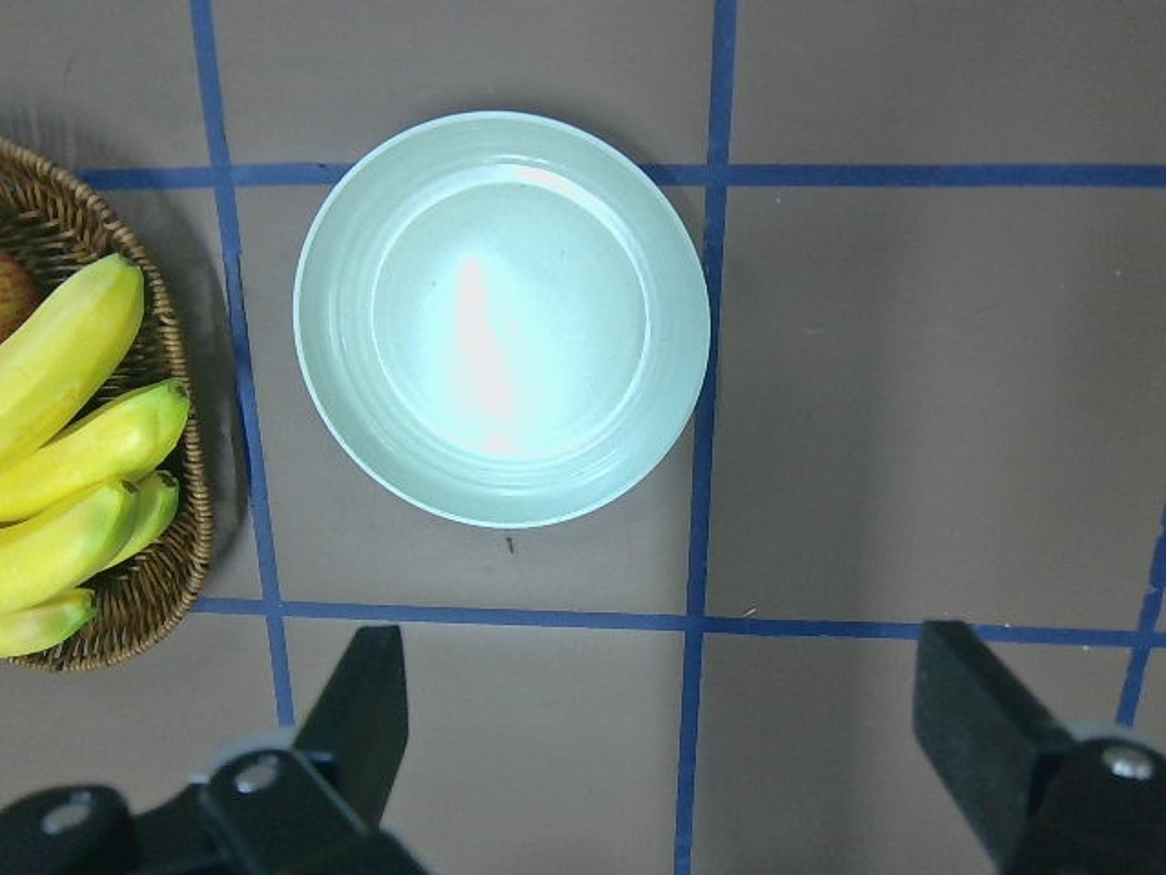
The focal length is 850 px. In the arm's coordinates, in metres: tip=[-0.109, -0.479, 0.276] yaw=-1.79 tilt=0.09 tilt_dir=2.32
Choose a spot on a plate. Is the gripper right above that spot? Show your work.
Plate: pixel (503, 299)
Spot straight below the gripper: (661, 363)
Gap right in the image ≈ -0.076 m
Gap up in the image ≈ 0.030 m
Image right, in the arm's axes = (cos(yaw), sin(yaw)) = (cos(-1.79), sin(-1.79)) = (-0.217, -0.976)
Image up, in the arm's axes = (-sin(yaw), cos(yaw)) = (0.976, -0.217)
Move = gap right × image right + gap up × image up = -0.076 × (-0.217, -0.976) + 0.030 × (0.976, -0.217) = (0.046, 0.068) m
Target = tip + move = (-0.109, -0.479) + (0.046, 0.068) = (-0.063, -0.411) m
Distance to move = √(0.046² + 0.068²) = 0.082 m
Lined up (within 0.02 m)? 0.082 ≥ 0.02, so no
